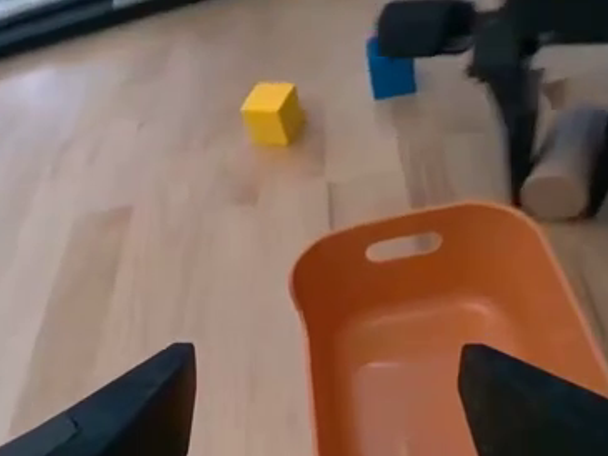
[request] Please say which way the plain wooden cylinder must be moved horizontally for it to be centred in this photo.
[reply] Left
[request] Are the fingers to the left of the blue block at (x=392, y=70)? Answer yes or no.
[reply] Yes
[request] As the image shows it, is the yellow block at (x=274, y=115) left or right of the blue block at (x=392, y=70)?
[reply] Left
